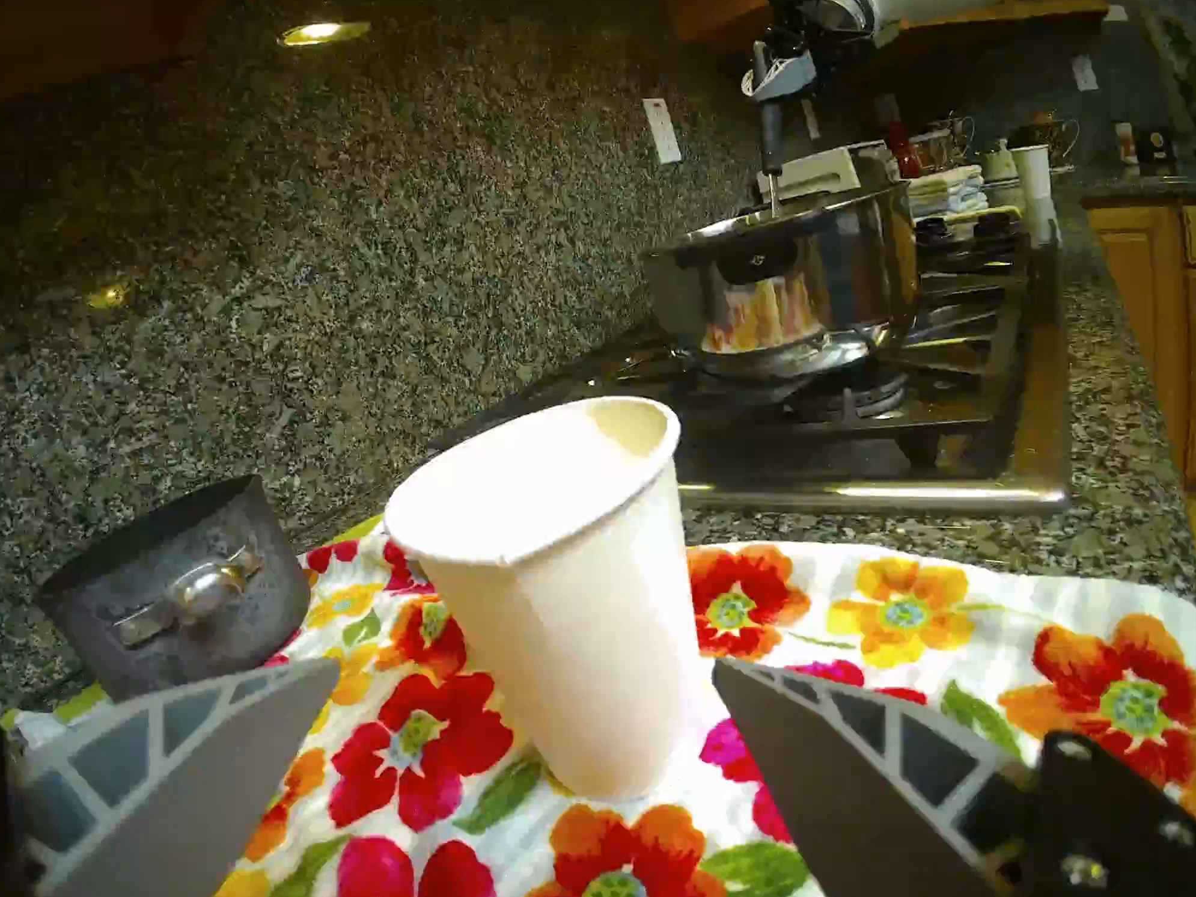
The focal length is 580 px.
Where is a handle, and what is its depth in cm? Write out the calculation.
Location: (216, 582)
Endpoints: (122, 645), (257, 554)
Size in the image = sqrt((257 - 122)**2 + (645 - 554)**2) = 163 px
Real size ~ 8.7 cm
Depth = focal length * real size / size in the image = 580 * 8.7 / 163 = 31.0 cm
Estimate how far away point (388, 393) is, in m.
0.628
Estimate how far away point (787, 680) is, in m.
0.093
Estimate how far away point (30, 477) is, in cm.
41.2
